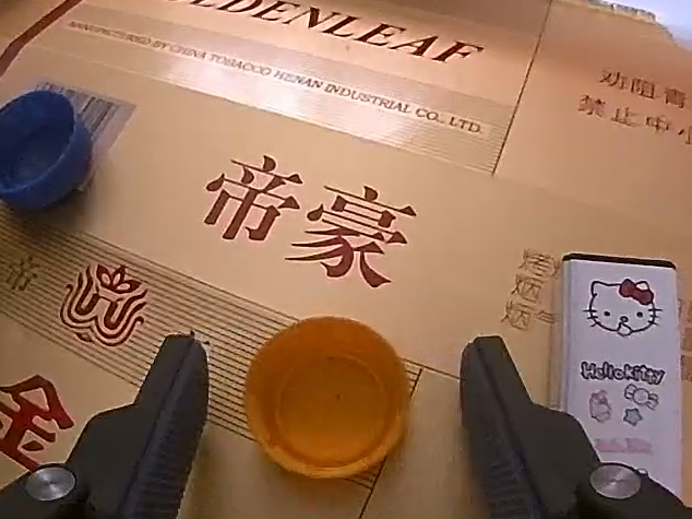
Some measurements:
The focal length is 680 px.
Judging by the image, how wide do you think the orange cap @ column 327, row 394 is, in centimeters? 3
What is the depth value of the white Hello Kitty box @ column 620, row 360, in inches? 5
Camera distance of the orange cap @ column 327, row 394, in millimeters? 123
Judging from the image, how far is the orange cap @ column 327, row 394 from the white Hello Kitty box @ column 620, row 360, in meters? 0.06
